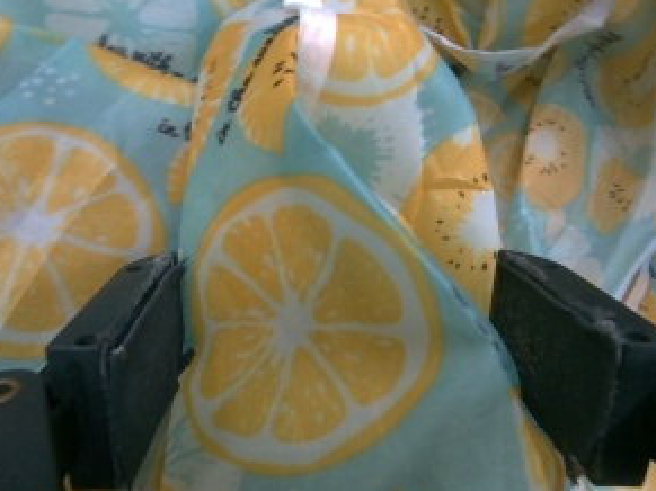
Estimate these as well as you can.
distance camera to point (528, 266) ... 9.5 centimeters
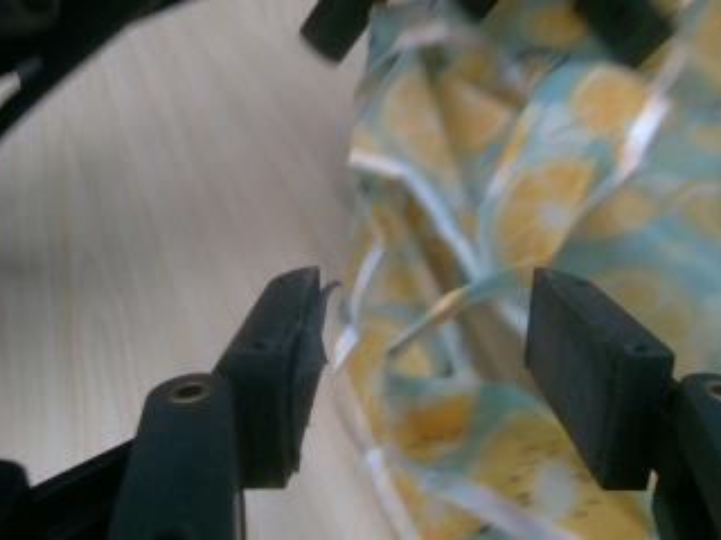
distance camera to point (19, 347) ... 27.0 centimeters
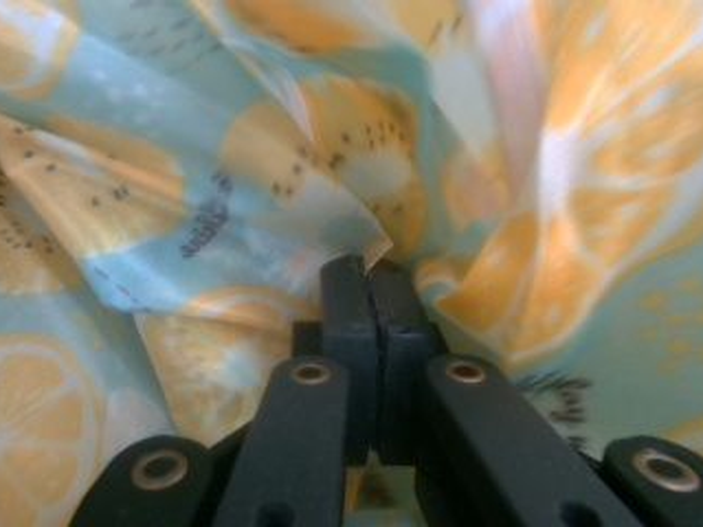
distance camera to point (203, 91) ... 10.6 centimeters
